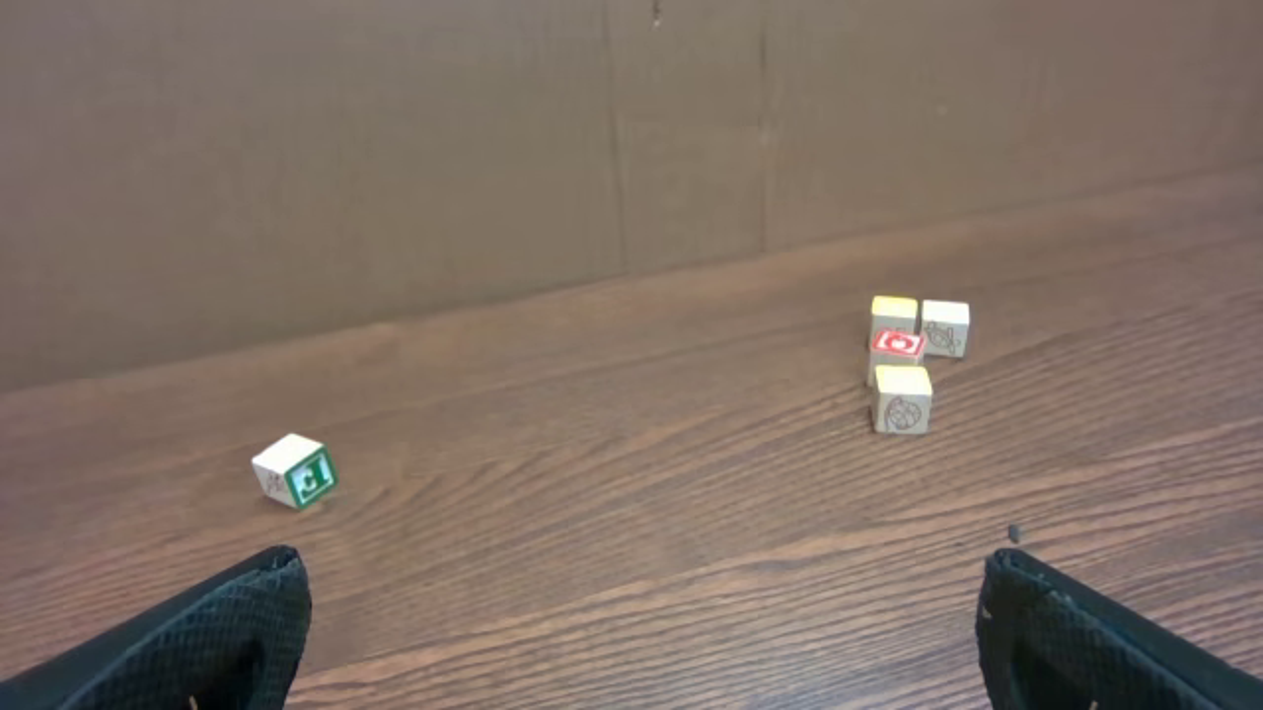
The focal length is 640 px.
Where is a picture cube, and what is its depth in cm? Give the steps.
Pixel: (297, 472)
Endpoints: (265, 490), (327, 452)
Size in pixels = sqrt((327 - 265)^2 + (490 - 452)^2) = 73 px
Real size ≈ 4.0 cm
Depth = focal length * real size / size in pixels = 640 * 4.0 / 73 = 35.1 cm
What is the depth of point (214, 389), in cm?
50.4
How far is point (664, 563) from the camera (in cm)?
31.5
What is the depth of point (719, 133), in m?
0.599
